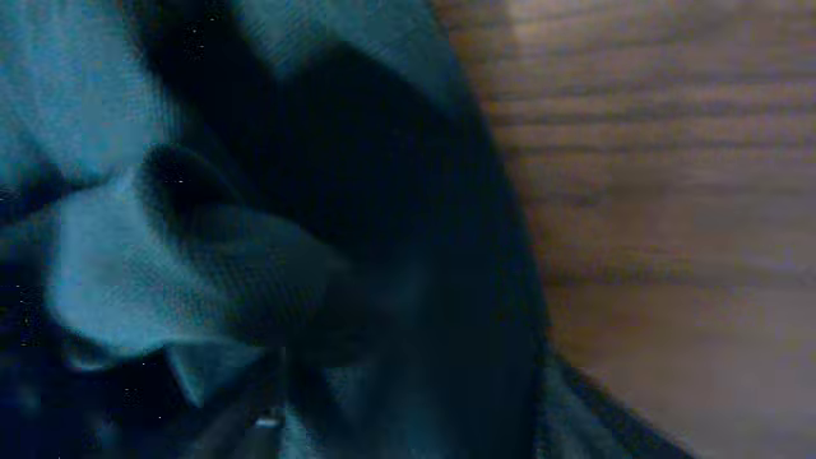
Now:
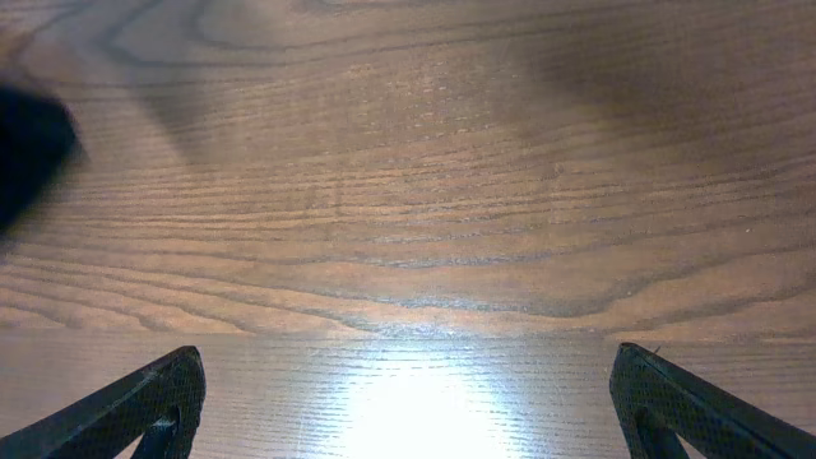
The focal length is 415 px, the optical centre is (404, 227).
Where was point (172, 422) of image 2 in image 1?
on the gripper
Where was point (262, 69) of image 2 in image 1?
out of view
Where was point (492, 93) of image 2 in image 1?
out of view
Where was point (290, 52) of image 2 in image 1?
out of view
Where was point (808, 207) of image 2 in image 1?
out of view
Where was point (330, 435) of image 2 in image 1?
out of view
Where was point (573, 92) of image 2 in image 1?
out of view
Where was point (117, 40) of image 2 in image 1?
out of view
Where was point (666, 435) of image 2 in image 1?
on the gripper
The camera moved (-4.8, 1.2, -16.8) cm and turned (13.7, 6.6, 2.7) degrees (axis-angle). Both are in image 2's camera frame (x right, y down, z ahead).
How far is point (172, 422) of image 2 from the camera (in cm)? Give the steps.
Same point in image 1: it moves with the camera, so can't triangulate
Depth by eye ≈ 8.5 cm
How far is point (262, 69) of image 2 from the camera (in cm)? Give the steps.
Same point in image 1: out of view, so can't triangulate
Depth by eye ≈ 31.3 cm
